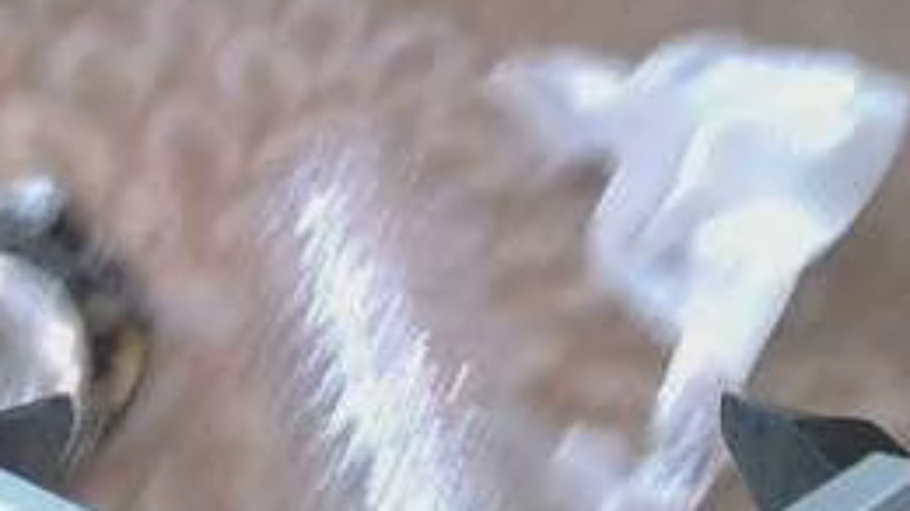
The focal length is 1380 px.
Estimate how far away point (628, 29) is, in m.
0.61
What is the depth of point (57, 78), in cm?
48.2
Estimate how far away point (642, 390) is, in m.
0.41
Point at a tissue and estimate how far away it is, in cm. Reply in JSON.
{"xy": [715, 180], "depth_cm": 45.4}
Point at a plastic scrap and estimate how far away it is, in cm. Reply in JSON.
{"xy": [369, 323], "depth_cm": 39.9}
